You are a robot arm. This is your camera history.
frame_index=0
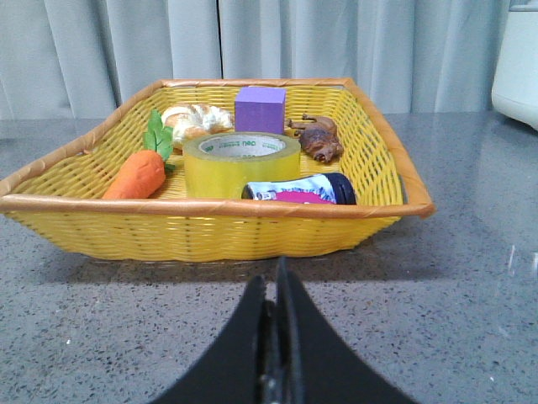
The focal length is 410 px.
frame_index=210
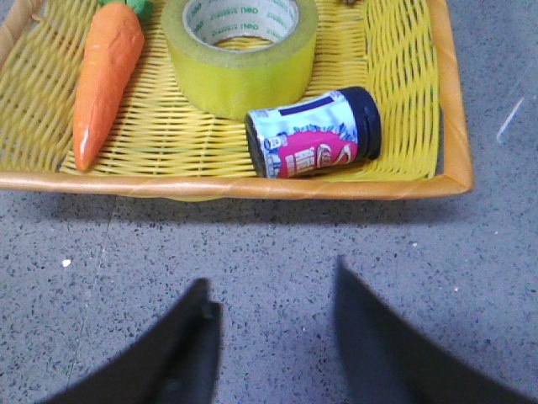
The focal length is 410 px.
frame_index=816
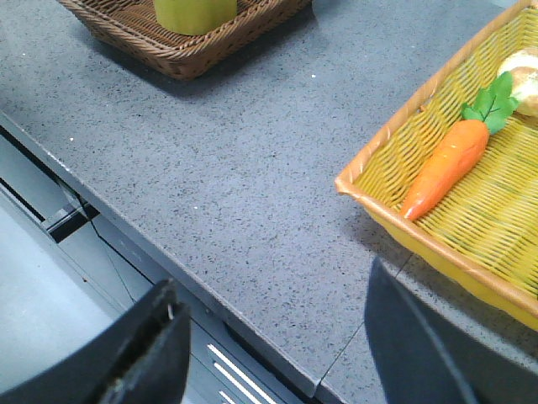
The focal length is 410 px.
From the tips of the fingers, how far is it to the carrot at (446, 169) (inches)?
12.0 inches.
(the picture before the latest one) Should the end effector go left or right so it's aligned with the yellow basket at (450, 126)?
Right.
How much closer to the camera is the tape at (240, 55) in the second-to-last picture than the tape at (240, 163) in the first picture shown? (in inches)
2.7 inches.
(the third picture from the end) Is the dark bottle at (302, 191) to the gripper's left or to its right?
Right.
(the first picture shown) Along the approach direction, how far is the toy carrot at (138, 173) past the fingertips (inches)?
10.5 inches.
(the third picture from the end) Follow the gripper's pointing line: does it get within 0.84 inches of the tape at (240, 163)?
No.
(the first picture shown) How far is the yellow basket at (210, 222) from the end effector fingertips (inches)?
5.9 inches.
